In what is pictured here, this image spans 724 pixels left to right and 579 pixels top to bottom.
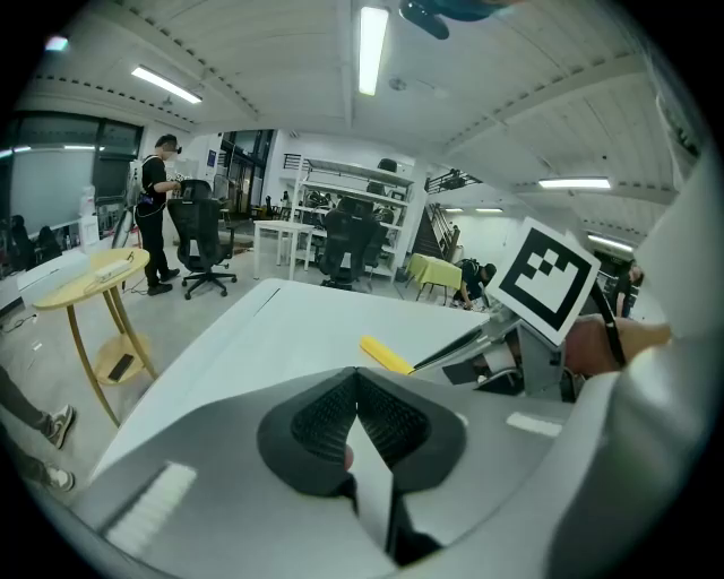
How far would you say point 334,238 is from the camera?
1.607 m

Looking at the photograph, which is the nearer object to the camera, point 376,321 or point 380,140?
point 376,321

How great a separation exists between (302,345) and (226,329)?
0.365ft

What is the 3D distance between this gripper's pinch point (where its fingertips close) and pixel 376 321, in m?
0.214

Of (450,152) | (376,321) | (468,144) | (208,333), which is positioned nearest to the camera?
(208,333)

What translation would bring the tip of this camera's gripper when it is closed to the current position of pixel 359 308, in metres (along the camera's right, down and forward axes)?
(-0.004, -0.010, 0.241)

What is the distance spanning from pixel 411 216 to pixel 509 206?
3.744m

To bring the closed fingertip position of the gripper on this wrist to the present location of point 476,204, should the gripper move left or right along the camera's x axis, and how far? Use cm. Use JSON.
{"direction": "right", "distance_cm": 383.8}

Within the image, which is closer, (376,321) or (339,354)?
(339,354)

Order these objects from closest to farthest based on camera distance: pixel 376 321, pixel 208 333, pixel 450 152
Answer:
pixel 208 333 → pixel 376 321 → pixel 450 152

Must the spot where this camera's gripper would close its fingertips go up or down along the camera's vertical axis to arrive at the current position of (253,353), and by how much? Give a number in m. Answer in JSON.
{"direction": "down", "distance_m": 0.029}

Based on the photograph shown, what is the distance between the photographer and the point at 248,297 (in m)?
0.286

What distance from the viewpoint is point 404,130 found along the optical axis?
254.1 centimetres

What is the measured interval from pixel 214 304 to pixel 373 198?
274.4 centimetres

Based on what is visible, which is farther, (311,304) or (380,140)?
(380,140)

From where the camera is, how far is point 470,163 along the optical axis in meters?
2.777

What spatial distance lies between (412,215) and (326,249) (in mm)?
2159

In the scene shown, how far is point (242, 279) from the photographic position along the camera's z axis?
6.701 ft

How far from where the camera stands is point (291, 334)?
0.780 feet

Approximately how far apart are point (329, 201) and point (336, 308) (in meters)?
3.058

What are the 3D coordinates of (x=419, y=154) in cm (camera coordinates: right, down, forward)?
(123.9, -266.3, 280.6)

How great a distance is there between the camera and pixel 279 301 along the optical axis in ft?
1.003

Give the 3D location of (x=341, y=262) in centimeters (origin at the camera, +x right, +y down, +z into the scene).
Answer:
(-16.2, -24.5, 170.3)

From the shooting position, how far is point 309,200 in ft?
8.920

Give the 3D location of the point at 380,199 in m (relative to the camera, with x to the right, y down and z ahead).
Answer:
(0.400, -1.494, 2.709)

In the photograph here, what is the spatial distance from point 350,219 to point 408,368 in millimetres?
1485

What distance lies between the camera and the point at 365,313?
0.338 meters
